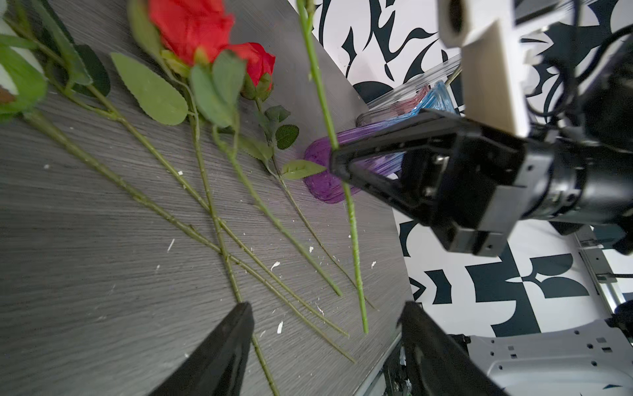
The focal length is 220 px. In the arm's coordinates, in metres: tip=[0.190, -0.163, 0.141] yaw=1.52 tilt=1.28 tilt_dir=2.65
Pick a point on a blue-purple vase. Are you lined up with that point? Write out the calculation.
Blue-purple vase: at (325, 185)
Spot straight below the gripper: (164, 330)
Gap right in the picture ≈ 0.152 m
Gap up in the picture ≈ 0.186 m
Picture right, in the arm's axes = (cos(yaw), sin(yaw)) = (cos(1.52), sin(1.52)) = (0.051, 0.999)
Picture up, in the arm's axes = (-sin(yaw), cos(yaw)) = (-0.999, 0.051)
Move = gap right × picture right + gap up × picture up = 0.152 × (0.051, 0.999) + 0.186 × (-0.999, 0.051) = (-0.178, 0.161) m
New position = tip + move = (0.190, -0.163) + (-0.178, 0.161) = (0.012, -0.002) m
Distance to move = √((-0.178)² + 0.161²) = 0.240 m
Lined up (within 0.02 m)? 0.240 ≥ 0.02, so no
